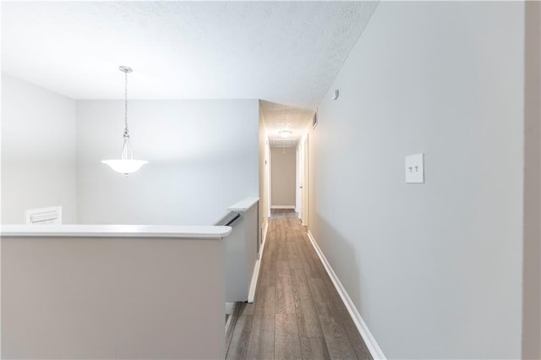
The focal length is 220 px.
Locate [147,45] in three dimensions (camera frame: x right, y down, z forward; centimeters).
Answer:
(-108, -118, 194)

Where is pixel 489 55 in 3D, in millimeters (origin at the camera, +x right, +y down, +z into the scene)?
(675, -385, 685)

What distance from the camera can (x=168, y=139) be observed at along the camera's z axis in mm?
3381

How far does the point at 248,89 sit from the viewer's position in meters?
2.93

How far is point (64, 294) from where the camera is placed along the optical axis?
121 centimetres

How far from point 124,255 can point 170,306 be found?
0.37 meters

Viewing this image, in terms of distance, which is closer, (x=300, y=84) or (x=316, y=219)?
(x=300, y=84)

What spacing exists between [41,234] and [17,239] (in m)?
0.15

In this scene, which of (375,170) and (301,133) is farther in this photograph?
(301,133)

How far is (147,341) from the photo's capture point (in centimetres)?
121

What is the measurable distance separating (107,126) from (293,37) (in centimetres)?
314

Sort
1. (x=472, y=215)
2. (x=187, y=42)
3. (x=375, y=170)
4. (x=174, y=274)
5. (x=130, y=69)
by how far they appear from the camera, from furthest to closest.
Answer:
(x=130, y=69) → (x=187, y=42) → (x=375, y=170) → (x=174, y=274) → (x=472, y=215)

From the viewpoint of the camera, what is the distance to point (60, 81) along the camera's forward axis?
2744 millimetres

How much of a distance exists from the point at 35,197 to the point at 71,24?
2.39 m

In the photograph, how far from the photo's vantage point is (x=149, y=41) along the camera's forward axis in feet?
6.21

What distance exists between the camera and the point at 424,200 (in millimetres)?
996

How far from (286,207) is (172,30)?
25.0 ft

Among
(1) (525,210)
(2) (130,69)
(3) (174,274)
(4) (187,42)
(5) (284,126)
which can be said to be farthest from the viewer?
(5) (284,126)

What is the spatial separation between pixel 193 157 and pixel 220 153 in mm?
406

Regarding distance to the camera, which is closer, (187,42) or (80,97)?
(187,42)

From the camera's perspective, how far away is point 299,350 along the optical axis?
5.05 feet

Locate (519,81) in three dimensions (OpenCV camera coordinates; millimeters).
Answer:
(674, -267, 600)

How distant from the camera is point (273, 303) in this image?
209 cm
